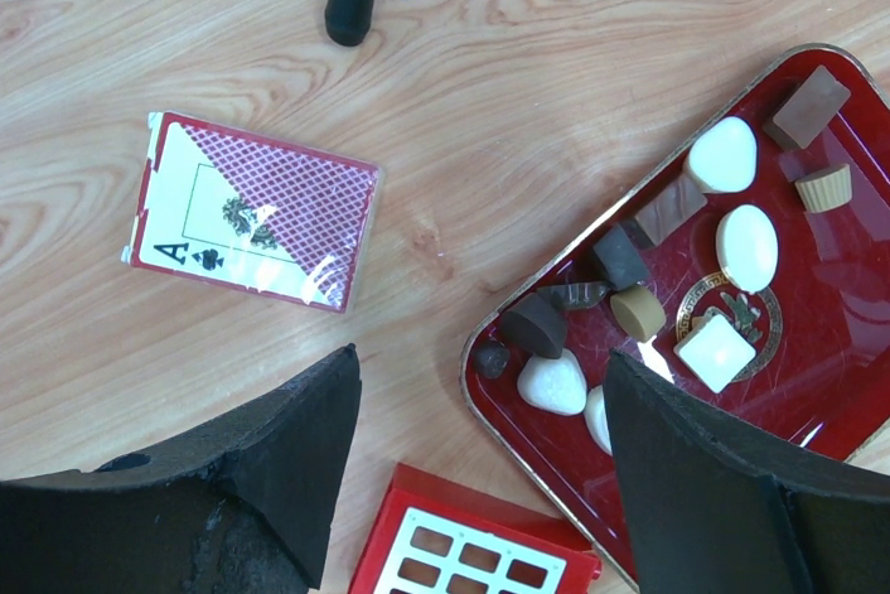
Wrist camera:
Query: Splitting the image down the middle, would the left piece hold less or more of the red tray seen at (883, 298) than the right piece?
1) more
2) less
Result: 2)
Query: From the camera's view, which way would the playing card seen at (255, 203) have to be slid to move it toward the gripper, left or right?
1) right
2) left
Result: 1)
